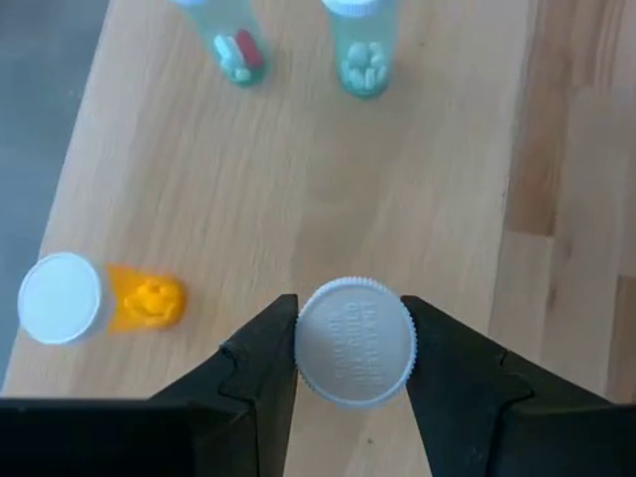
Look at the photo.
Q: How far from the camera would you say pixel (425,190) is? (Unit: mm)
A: 173 mm
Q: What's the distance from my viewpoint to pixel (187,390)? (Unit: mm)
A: 60 mm
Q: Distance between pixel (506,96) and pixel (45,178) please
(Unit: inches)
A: 54.4 in
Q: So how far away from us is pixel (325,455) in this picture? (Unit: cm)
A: 15.6 cm
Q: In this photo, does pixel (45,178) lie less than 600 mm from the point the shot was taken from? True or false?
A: false
